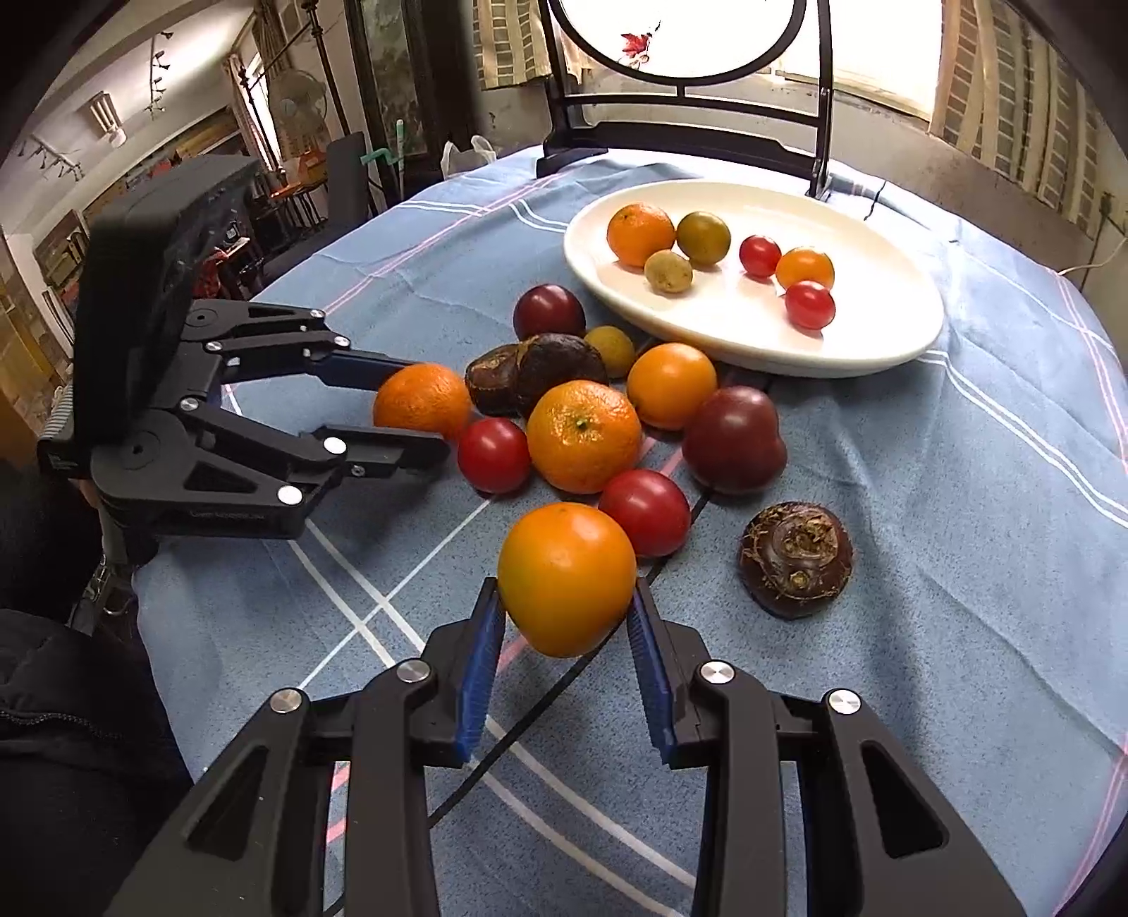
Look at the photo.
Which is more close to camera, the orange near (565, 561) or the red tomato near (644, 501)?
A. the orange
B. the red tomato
A

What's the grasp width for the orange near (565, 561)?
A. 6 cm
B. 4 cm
B

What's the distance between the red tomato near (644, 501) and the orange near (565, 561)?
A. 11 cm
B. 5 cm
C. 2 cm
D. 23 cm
B

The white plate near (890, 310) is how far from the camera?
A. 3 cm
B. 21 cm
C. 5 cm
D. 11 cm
B

